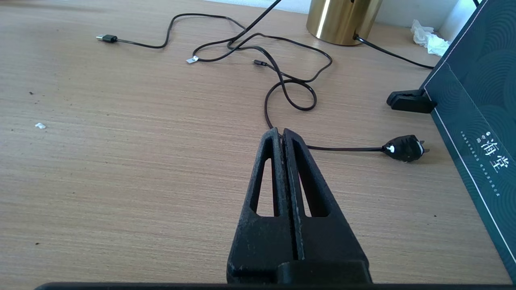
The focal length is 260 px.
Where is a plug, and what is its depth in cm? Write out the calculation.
Pixel: (404, 149)
Edges: (401, 136), (409, 161)
Size in pixels = √((409 - 401)² + (161 - 136)²) = 26 px
Real size ≈ 3.0 cm
Distance = focal length · real size / size in pixels = 260 · 3.0 / 26 = 30.0 cm
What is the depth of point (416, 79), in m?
0.424
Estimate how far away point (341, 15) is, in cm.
43.6
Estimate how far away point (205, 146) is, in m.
0.298
